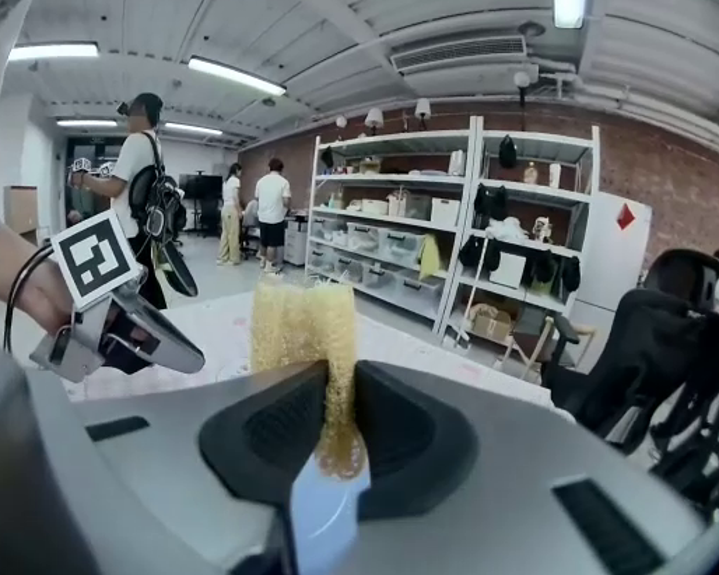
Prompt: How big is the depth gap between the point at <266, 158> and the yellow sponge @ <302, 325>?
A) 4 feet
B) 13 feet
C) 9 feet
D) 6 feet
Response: B

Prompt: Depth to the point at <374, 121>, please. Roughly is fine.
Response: 6 feet.

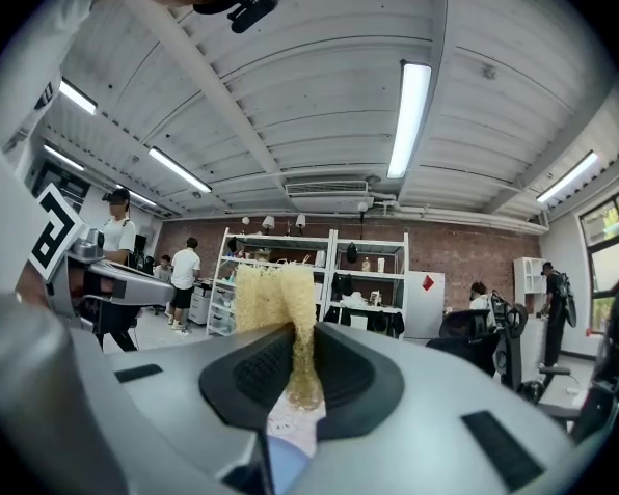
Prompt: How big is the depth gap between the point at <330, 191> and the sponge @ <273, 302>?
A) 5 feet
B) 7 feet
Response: B

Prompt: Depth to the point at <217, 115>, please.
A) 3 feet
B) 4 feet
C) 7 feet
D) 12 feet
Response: B

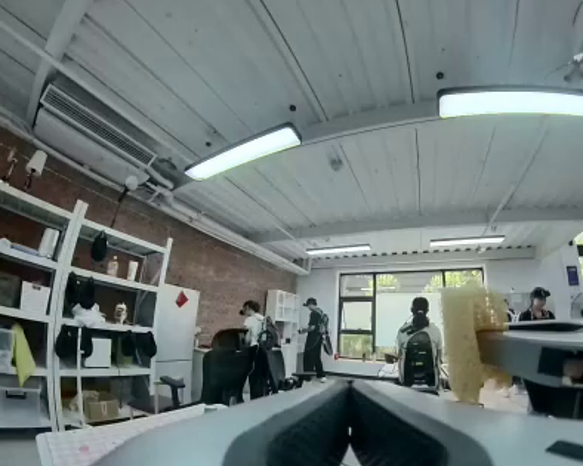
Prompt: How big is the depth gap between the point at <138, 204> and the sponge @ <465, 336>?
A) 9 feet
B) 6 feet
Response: A

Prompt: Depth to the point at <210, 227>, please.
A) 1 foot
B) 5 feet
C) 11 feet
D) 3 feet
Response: C

